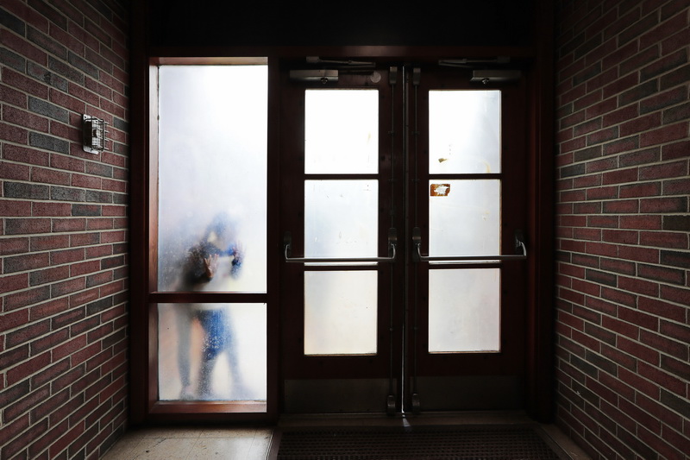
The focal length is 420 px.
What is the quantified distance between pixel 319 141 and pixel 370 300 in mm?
1011

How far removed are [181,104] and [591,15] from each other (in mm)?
2269

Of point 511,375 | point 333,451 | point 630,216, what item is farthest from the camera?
point 511,375

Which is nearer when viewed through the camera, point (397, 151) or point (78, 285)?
point (78, 285)

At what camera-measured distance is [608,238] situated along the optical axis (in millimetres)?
1981

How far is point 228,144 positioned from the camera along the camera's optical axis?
251 centimetres

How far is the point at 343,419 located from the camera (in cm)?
250

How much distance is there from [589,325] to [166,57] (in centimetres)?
272

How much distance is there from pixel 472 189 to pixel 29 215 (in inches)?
87.4

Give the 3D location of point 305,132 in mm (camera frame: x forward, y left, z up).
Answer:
(2521, 235, 584)

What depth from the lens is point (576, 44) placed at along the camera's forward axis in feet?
7.34

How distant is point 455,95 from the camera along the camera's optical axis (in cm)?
256

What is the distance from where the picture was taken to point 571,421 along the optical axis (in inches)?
90.0

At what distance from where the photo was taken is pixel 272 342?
8.00ft

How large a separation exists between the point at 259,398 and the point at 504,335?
5.10ft

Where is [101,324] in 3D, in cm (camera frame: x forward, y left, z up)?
(212, 123, -48)

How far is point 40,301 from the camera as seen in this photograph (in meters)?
1.70

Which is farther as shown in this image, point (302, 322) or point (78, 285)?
point (302, 322)

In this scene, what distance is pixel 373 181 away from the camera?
2.54 metres

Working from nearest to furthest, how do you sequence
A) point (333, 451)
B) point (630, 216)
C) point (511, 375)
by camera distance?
point (630, 216), point (333, 451), point (511, 375)

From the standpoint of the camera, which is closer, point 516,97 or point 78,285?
point 78,285

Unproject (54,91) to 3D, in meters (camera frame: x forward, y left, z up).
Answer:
(1.76, 1.22, 0.58)

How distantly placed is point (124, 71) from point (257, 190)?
0.96 m
